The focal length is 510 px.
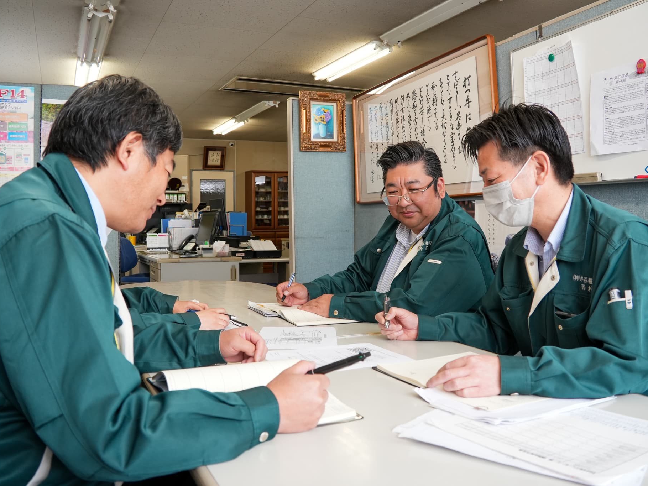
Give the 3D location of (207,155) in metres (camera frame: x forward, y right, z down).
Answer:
(10.43, -2.38, -1.79)

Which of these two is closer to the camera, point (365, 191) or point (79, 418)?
point (79, 418)

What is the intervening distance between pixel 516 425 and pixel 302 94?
297 cm

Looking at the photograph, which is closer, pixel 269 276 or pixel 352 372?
pixel 352 372

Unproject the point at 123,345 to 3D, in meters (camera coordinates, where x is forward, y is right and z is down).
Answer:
(0.95, -0.37, 0.19)

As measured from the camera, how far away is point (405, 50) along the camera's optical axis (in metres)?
5.47

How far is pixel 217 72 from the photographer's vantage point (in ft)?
20.1

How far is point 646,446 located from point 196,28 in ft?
16.1

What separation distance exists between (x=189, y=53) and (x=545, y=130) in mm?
4879

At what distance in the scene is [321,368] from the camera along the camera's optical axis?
1097 millimetres

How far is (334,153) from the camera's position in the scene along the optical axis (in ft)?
11.7

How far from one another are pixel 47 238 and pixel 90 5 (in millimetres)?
4138

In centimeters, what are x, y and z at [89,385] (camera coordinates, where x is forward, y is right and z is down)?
(68, -31, 19)

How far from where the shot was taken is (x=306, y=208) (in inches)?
138

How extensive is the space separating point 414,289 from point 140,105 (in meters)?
1.21

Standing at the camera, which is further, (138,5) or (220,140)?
(220,140)

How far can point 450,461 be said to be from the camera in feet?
2.45

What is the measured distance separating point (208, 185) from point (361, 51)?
5933 mm

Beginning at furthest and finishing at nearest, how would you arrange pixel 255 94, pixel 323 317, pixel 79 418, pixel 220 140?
pixel 220 140 → pixel 255 94 → pixel 323 317 → pixel 79 418

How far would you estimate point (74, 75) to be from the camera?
20.3 ft

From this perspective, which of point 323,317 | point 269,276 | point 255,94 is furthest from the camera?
point 255,94

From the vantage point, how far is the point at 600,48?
6.15 feet

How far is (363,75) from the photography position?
6338 millimetres
